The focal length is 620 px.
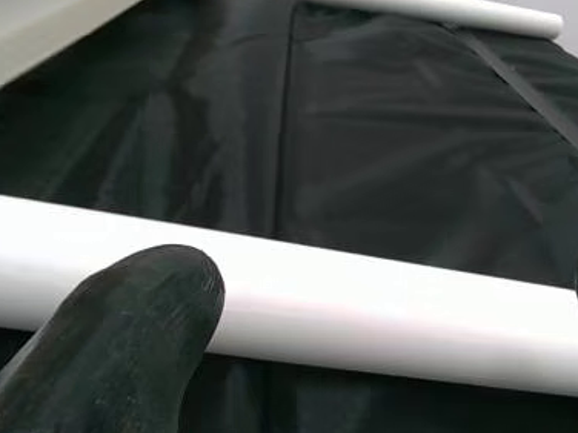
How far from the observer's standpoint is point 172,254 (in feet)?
0.30

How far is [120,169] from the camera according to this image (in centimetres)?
24.2

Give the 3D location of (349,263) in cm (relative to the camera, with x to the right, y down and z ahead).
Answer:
(1.6, 1.2, 16.2)

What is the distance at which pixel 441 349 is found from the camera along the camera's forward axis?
6.06 inches

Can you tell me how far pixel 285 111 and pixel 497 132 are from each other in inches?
4.61

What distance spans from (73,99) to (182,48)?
0.12 metres

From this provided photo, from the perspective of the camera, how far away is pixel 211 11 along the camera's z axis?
498 millimetres

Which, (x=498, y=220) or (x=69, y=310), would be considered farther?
(x=498, y=220)

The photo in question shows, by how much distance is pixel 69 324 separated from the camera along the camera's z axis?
0.236 ft

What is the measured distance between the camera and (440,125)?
339mm

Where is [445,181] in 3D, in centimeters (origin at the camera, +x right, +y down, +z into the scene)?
(7.2, -1.6, 28.1)

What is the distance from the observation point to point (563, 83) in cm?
43.6

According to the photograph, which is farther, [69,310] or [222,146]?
[222,146]

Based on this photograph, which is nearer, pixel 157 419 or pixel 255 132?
pixel 157 419

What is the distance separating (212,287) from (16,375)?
0.120 feet

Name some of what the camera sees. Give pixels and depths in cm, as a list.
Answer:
- white table leg [317,307]: 15.3 cm

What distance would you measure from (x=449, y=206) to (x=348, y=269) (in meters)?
0.12

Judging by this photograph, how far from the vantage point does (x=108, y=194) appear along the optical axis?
0.737ft
